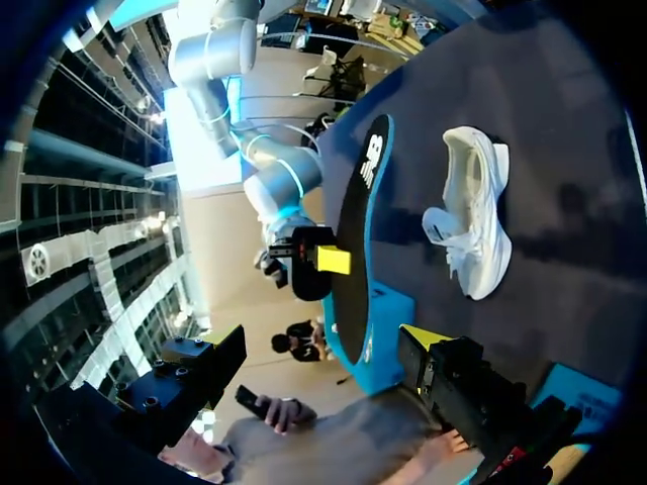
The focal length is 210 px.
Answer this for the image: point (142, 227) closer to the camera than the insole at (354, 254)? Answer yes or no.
no

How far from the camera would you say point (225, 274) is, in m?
2.438 meters or so.

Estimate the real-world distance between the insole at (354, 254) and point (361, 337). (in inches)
Best guess: 3.1 inches.

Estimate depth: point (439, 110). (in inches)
Roughly 13.5 inches from the viewpoint.

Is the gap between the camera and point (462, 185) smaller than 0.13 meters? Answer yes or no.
no

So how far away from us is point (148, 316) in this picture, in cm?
About 416.8 centimeters.

